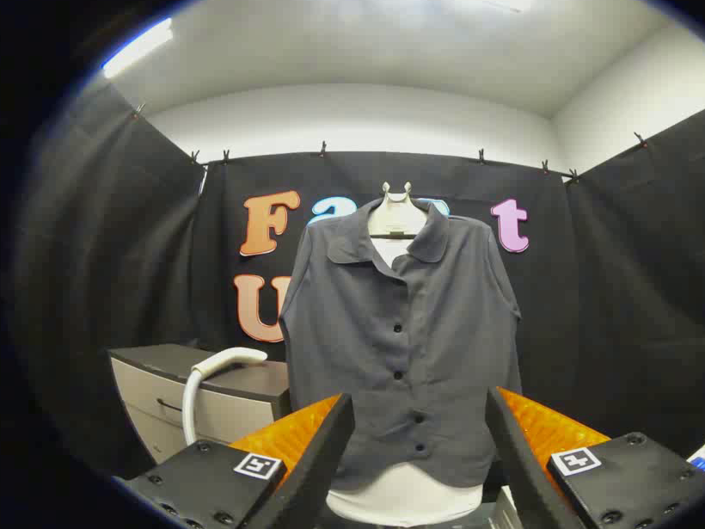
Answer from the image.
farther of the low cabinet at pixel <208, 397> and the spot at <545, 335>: The spot at <545, 335>.
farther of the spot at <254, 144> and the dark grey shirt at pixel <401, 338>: The spot at <254, 144>.
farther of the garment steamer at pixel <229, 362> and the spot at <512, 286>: The spot at <512, 286>.
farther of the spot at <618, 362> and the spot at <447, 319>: The spot at <618, 362>.
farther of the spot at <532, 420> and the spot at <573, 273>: The spot at <573, 273>.
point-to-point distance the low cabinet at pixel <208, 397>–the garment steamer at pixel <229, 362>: 165 mm.
